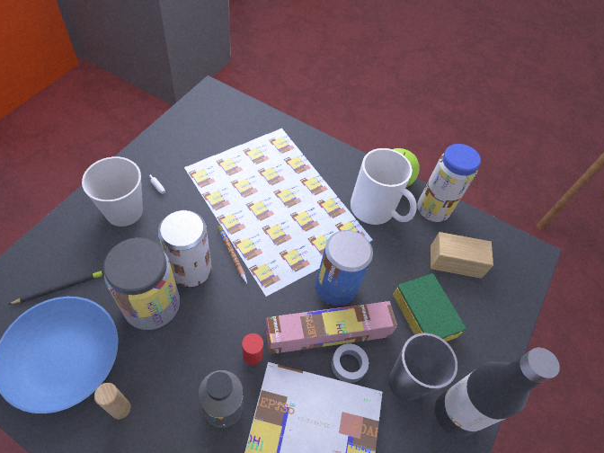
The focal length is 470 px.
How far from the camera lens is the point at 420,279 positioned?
0.734 meters

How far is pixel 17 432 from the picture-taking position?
23.30 inches

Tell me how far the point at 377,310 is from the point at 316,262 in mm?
136

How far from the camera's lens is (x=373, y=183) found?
2.437 feet

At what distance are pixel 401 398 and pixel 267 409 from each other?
18.7 centimetres

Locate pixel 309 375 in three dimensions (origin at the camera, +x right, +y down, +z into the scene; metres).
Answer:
(0.010, 0.207, 0.657)

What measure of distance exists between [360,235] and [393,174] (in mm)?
197

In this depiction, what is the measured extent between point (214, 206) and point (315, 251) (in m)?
0.192

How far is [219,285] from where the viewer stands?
0.733 metres

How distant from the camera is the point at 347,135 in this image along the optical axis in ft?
6.707

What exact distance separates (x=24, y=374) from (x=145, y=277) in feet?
0.753

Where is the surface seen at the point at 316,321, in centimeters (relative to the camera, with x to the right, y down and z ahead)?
(2.1, 13.4, 66.7)

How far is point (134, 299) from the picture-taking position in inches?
23.20

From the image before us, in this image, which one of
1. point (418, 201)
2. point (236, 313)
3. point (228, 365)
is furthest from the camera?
point (418, 201)

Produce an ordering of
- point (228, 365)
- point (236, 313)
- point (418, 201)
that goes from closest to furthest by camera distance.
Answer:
point (228, 365) < point (236, 313) < point (418, 201)

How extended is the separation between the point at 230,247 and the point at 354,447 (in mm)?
345

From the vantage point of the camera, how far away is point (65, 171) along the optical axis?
180.0cm

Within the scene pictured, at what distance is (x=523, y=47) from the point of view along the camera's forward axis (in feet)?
8.214

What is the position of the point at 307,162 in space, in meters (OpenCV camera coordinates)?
(0.011, -0.121, 0.889)

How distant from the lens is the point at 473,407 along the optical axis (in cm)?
56.0

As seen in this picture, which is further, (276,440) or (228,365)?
(228,365)

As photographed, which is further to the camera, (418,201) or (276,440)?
(418,201)
